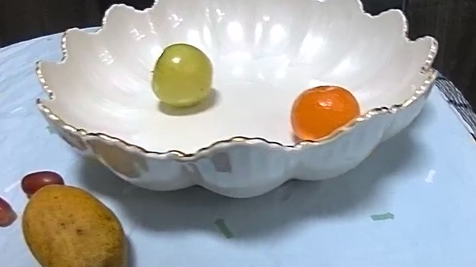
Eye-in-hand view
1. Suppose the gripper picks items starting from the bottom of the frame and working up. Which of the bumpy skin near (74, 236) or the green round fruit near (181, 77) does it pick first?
the bumpy skin
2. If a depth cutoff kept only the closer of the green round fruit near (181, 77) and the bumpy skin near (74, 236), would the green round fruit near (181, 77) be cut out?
yes
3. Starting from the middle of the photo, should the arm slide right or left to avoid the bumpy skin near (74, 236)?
right
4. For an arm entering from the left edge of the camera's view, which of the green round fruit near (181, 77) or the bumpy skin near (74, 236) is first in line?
the bumpy skin
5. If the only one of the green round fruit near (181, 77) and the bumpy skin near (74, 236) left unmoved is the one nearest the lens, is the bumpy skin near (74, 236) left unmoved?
yes
